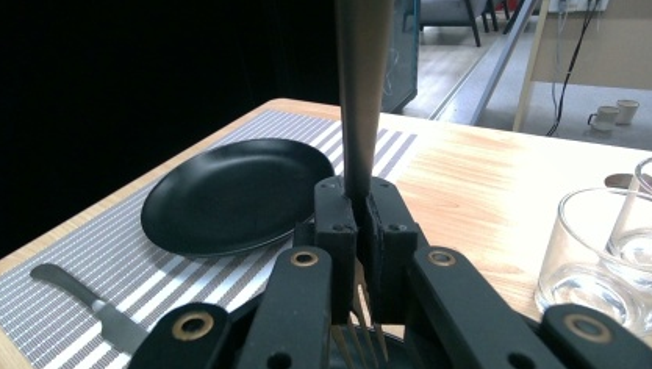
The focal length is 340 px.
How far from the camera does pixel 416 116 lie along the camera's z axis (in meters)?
2.02

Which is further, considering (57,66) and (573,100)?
(573,100)

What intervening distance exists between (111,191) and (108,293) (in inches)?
37.49

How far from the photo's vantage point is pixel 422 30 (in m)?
3.68

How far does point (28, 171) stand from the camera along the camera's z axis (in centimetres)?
91.5

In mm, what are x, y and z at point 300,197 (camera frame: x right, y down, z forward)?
(-28, 15, 378)

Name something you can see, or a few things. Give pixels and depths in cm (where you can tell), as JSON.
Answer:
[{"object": "slim grey metal fork", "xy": [358, 114]}, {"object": "steel knife", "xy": [94, 305], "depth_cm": 29.5}]

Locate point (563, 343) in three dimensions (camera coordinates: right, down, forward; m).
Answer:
(0.037, 0.025, 0.053)

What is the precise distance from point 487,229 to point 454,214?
3.3 cm

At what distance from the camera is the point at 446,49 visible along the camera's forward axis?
3063 millimetres

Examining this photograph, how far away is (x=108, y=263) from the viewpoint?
33.9 centimetres

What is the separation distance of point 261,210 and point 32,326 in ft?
0.72

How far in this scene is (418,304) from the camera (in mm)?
73

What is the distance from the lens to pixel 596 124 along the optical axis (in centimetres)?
168.3

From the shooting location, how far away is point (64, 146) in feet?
3.18

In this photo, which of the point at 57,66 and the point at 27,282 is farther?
the point at 57,66

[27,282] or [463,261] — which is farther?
[27,282]

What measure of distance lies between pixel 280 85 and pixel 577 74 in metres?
1.22
